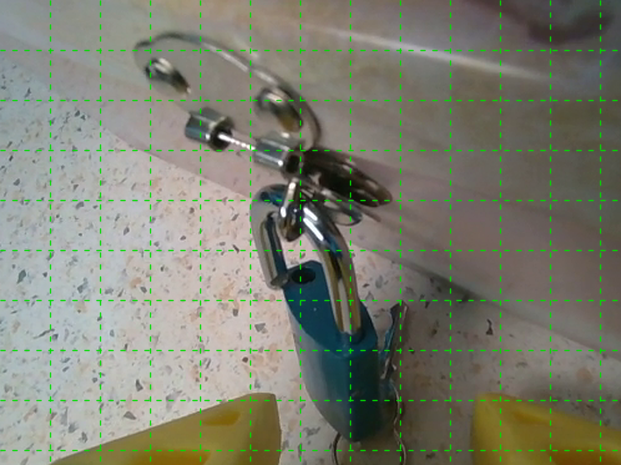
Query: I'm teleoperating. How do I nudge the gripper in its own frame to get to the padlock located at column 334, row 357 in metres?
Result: left 0.006, up 0.021, back 0.007
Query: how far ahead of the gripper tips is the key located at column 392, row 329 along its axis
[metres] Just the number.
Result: 0.023
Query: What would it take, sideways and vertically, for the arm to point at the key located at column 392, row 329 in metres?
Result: right 0.004, up 0.003
